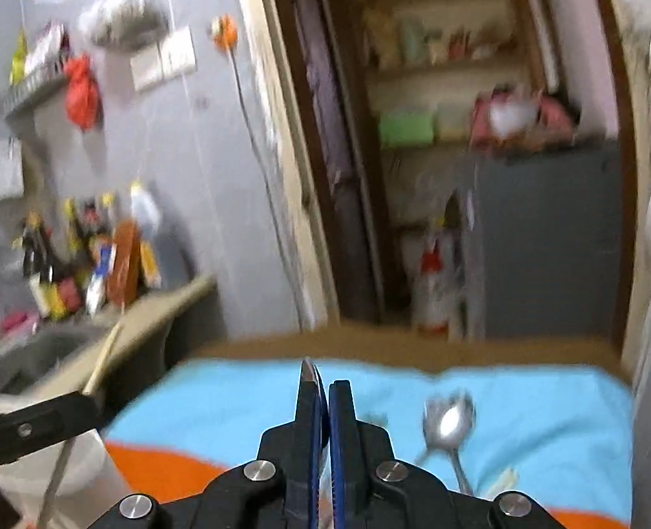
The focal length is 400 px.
Any idea how far pixel column 41, row 247 is from pixel column 302, row 355 in inches? Number only.
29.3

Any idea how far pixel column 372, row 150 is from pixel column 205, row 311 in inches? Number only.
50.9

Any idea how far pixel column 223, row 254 is from pixel column 237, row 522 in inches? Number only.
32.8

Find the depth of pixel column 41, row 247. Measure in inches. Number only.
30.4

what is the distance from camera to pixel column 223, row 254 minus the distance to pixel column 237, row 522
Measure in inches. Number only.
31.6

In this image, is pixel column 302, row 355 over 7.2 inches away from the camera?
yep

Is distance camera to pixel column 392, row 233 smaller than 200 inches?
yep

